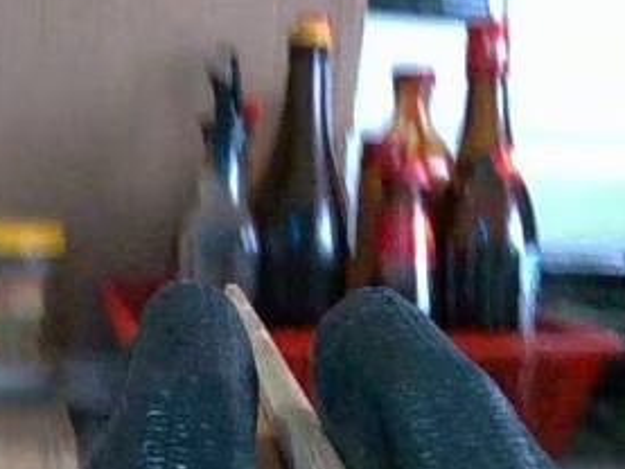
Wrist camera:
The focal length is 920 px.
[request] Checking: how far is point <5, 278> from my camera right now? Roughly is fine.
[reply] Approximately 58 cm
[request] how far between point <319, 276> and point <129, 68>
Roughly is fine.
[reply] Approximately 24 cm
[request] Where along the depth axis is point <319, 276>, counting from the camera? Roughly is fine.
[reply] Approximately 58 cm
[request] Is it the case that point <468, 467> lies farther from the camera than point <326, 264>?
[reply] No
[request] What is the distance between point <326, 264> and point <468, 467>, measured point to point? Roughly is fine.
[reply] Approximately 52 cm
